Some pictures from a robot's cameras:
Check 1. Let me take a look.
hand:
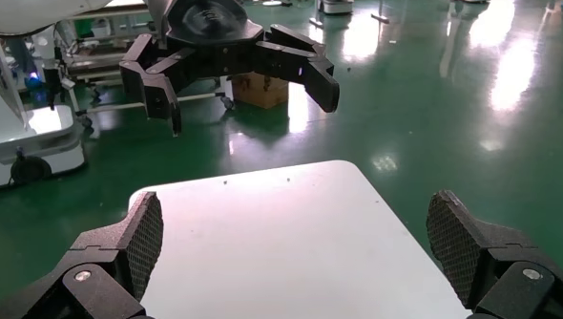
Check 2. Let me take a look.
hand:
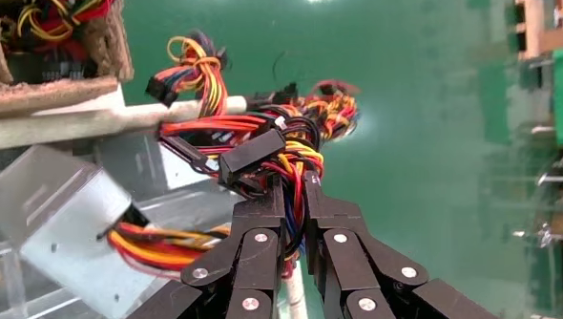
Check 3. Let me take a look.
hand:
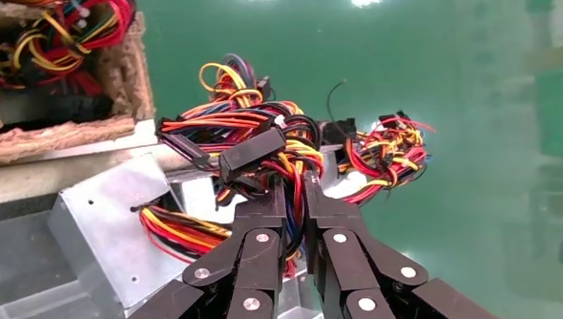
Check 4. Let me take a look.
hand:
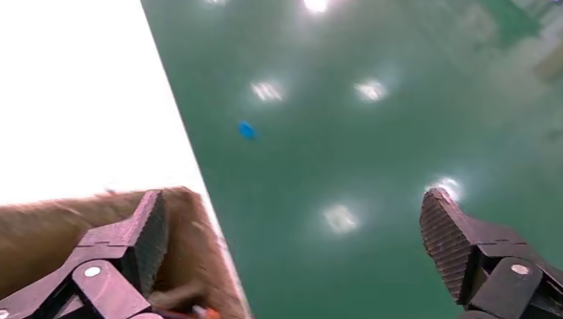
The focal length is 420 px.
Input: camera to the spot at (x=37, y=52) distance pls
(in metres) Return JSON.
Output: {"result_m": 0.73}
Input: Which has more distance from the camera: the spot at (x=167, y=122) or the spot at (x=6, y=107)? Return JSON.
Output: {"result": "spot at (x=167, y=122)"}
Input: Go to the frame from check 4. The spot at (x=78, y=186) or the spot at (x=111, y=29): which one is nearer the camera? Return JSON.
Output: {"result": "spot at (x=78, y=186)"}
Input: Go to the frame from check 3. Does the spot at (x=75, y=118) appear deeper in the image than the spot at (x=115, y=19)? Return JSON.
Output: {"result": true}
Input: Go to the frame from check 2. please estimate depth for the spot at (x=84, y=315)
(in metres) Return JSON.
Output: {"result_m": 0.49}
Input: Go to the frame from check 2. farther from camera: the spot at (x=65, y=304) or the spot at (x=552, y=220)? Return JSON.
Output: {"result": "spot at (x=552, y=220)"}
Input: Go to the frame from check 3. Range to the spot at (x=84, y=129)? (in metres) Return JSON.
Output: {"result_m": 0.30}
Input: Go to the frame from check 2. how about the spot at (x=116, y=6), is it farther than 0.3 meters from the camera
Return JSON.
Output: {"result": true}
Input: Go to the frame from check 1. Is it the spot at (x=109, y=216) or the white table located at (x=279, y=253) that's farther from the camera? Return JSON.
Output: {"result": "spot at (x=109, y=216)"}
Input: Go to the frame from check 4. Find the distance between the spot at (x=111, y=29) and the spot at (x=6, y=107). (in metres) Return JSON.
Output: {"result_m": 0.29}
